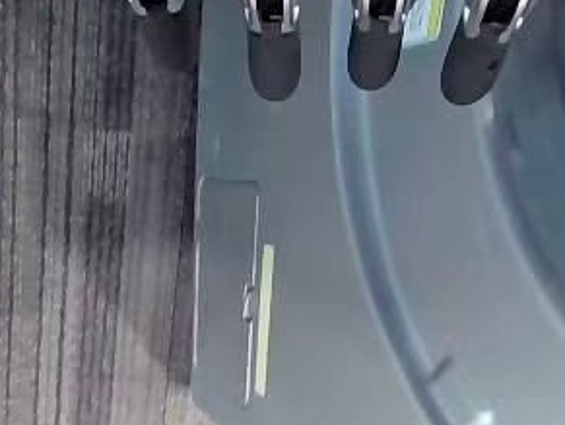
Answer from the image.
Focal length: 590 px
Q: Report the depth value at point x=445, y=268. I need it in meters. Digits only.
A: 0.236
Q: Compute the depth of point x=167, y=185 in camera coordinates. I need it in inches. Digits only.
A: 18.3
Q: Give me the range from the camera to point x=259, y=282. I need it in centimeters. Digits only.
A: 37.3
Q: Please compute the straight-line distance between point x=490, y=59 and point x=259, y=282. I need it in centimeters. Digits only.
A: 28.0
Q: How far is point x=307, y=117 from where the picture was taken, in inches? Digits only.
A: 12.7
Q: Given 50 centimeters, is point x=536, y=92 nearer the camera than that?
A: yes
